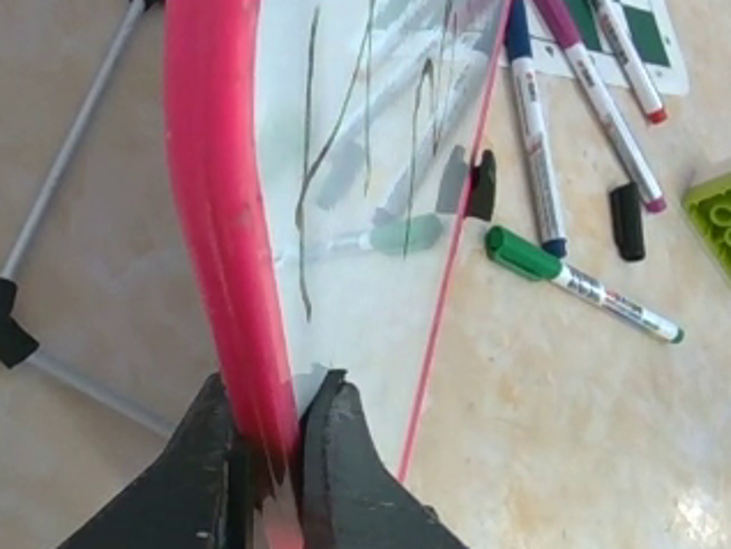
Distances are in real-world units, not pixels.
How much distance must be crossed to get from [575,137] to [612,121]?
0.109ft

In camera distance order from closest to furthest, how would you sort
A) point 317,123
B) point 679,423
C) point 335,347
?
point 317,123 → point 335,347 → point 679,423

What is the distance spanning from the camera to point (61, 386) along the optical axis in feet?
0.923

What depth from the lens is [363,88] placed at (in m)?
0.151

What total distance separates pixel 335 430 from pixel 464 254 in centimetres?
31.1

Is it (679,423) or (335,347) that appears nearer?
(335,347)

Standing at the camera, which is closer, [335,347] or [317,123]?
[317,123]

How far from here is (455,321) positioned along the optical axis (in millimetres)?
414

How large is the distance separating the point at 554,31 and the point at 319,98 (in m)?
0.435

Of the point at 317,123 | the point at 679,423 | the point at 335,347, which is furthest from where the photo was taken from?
the point at 679,423

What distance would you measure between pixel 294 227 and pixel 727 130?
590 mm

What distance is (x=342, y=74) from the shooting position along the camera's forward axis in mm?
135

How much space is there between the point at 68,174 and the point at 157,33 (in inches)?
2.76

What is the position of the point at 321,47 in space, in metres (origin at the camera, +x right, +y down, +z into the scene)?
(-0.006, -0.027, 0.121)

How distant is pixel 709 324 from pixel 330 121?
47.2 centimetres

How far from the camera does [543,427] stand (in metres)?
0.433

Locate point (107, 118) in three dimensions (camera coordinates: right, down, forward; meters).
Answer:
(-0.085, -0.051, 0.320)

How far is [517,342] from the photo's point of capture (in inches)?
17.28

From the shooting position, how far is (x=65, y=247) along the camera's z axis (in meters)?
0.295

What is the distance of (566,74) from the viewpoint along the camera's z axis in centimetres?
53.3

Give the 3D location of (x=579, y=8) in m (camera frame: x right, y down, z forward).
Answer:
(0.116, -0.147, 0.563)

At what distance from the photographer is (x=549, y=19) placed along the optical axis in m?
0.532
